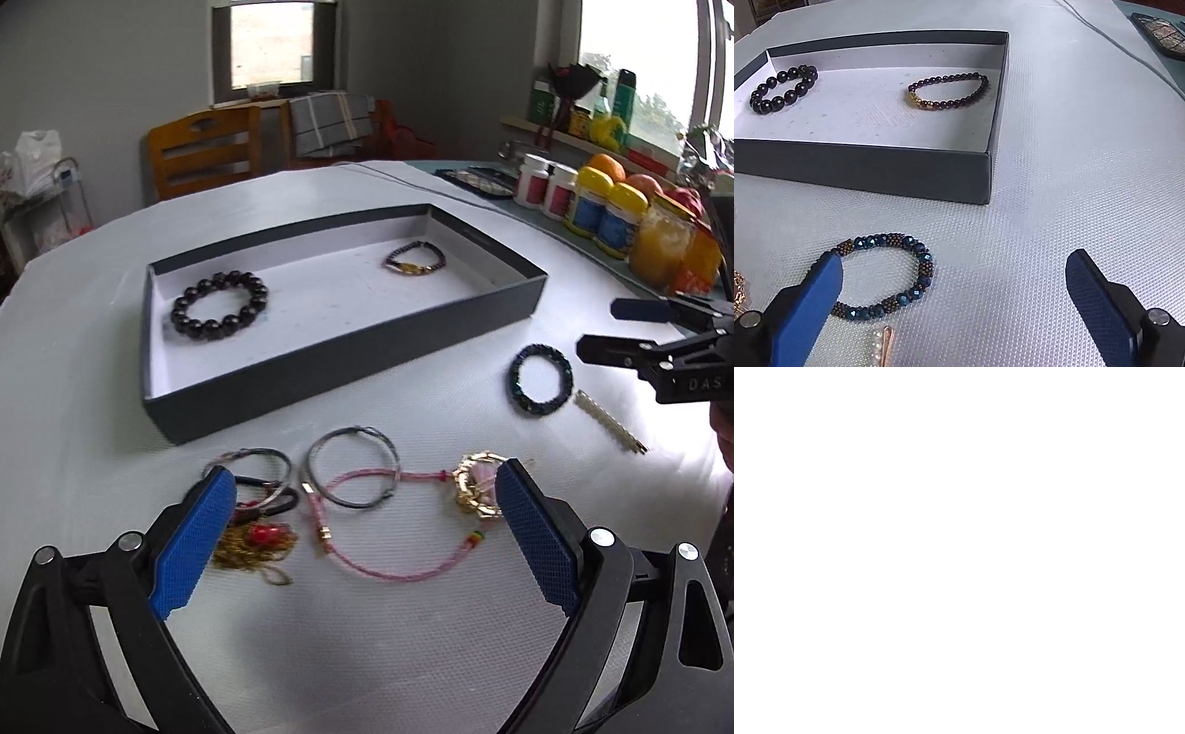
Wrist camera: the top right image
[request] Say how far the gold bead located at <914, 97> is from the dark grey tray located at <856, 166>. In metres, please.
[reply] About 0.093 metres, straight-line.
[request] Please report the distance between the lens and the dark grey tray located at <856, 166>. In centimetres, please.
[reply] Looks like 17.1 centimetres.
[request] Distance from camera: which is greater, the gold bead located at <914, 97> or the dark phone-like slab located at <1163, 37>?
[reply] The more distant is the dark phone-like slab.
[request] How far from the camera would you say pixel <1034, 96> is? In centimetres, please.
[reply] The depth is 25.1 centimetres.
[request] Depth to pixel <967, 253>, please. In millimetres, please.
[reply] I'd say 159 millimetres.
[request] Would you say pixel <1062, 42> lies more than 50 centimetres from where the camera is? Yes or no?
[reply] No.
